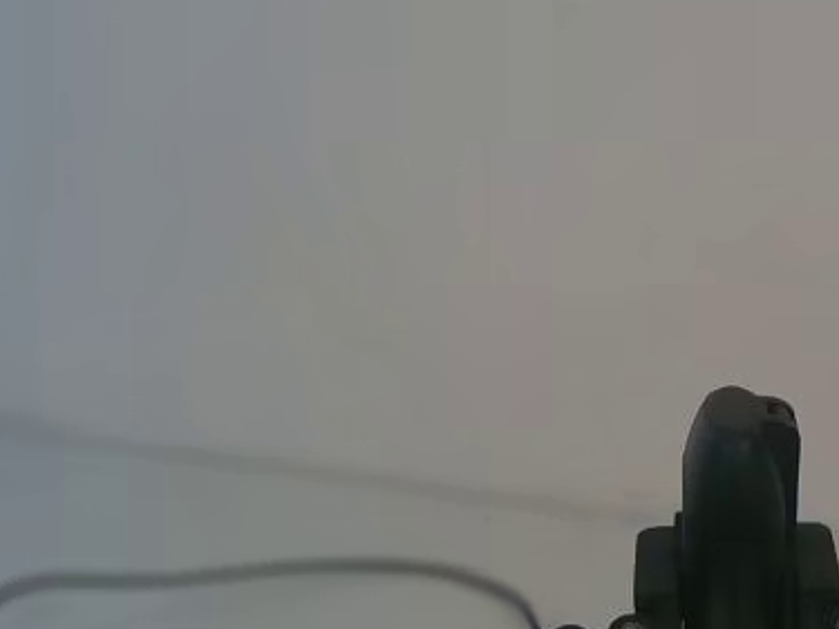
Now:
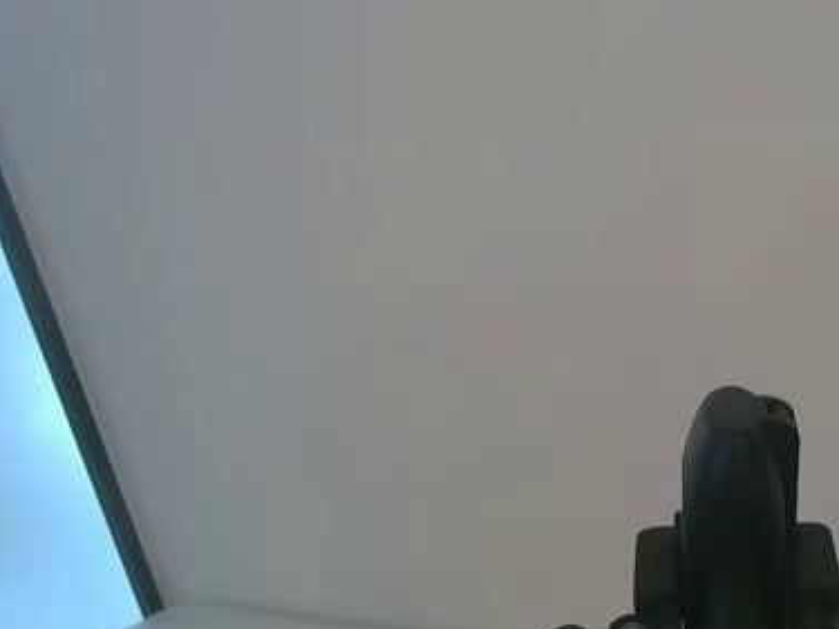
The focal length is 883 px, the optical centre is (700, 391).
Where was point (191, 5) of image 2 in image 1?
out of view
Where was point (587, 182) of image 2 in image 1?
out of view
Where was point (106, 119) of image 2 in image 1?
out of view
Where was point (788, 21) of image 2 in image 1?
out of view
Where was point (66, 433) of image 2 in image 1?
out of view
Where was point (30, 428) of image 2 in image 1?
out of view
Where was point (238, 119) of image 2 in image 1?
out of view
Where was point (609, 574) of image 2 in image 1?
[459, 395]
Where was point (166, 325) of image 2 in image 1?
out of view
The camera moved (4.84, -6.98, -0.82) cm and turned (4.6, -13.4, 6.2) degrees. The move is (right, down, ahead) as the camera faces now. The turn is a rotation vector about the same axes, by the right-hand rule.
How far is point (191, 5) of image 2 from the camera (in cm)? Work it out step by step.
Match in image 1: out of view, so can't triangulate
Depth by eye ≈ 61.8 cm
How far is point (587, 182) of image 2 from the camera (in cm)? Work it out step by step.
Match in image 1: out of view, so can't triangulate
Depth by eye ≈ 54.1 cm
